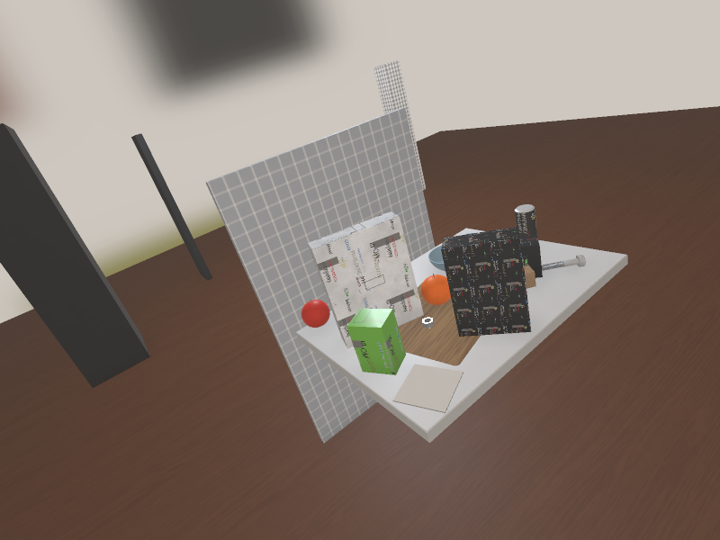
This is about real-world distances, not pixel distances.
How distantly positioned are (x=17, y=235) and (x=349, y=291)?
2066 millimetres

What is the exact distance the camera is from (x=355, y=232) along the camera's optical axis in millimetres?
903

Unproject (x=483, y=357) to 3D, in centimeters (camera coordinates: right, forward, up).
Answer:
(25.8, 84.0, -18.3)

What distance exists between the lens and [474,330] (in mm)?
903

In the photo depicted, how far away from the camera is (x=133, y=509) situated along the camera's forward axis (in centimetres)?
151.7

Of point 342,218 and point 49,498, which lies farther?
point 49,498

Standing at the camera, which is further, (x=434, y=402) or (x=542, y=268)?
(x=542, y=268)

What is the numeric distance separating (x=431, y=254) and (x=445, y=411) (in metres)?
0.59

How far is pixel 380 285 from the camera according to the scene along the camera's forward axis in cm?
96.8

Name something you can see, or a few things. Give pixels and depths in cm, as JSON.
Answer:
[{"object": "bolt", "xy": [566, 263], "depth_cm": 103.4}, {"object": "box", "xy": [487, 282], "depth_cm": 83.7}, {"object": "tile", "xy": [428, 388], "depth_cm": 80.3}]

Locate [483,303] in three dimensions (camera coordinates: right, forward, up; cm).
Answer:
(26.5, 86.4, -7.2)

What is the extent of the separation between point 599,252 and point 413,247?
0.68m

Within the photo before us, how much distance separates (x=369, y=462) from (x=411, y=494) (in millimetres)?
200

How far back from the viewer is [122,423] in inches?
79.27

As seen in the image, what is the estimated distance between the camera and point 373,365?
88.0cm

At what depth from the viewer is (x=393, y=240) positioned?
938 mm

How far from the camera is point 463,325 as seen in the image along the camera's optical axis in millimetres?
904

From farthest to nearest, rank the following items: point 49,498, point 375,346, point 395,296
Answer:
point 49,498 > point 395,296 > point 375,346
